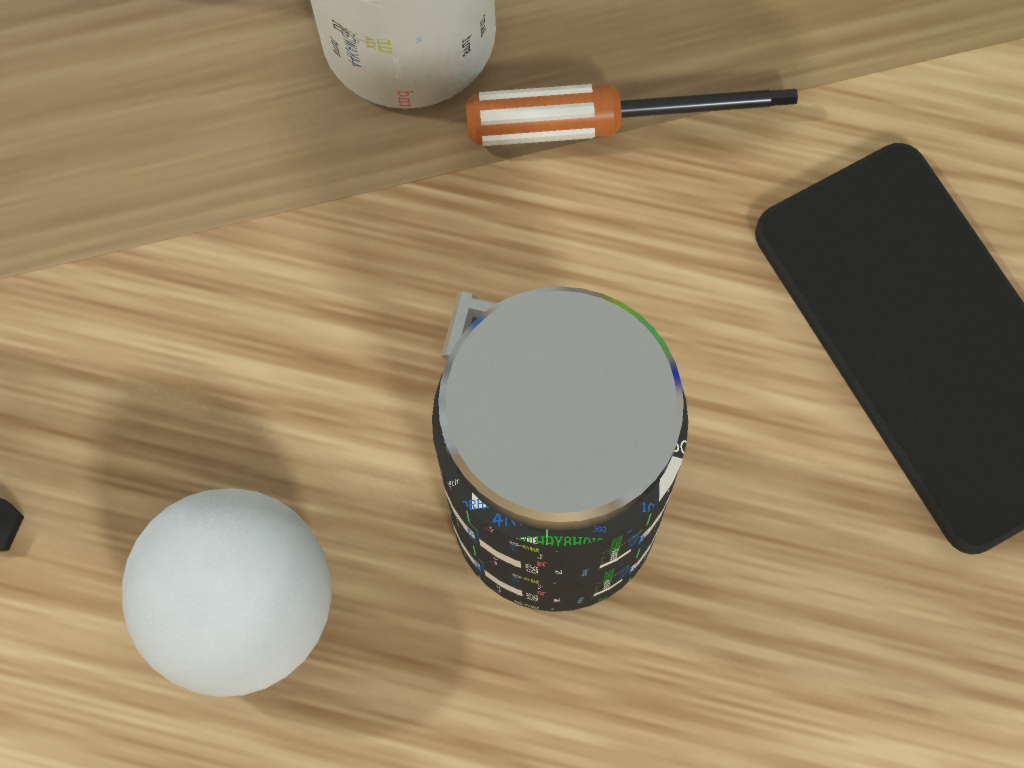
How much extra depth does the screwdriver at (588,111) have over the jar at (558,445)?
Estimated 161 mm.
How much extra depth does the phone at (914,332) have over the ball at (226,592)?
Estimated 81 mm.
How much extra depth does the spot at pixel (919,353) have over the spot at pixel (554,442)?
Estimated 145 mm.
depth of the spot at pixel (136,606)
Roughly 508 mm.
